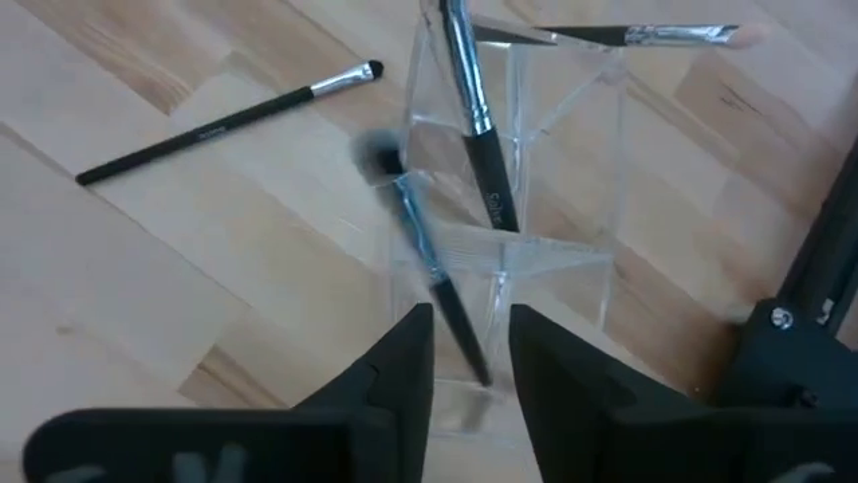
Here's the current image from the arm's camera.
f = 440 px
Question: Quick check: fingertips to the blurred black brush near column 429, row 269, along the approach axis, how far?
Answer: 3 in

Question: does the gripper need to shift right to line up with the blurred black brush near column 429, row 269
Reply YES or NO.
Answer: NO

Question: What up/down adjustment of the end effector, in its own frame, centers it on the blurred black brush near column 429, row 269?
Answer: 1 in down

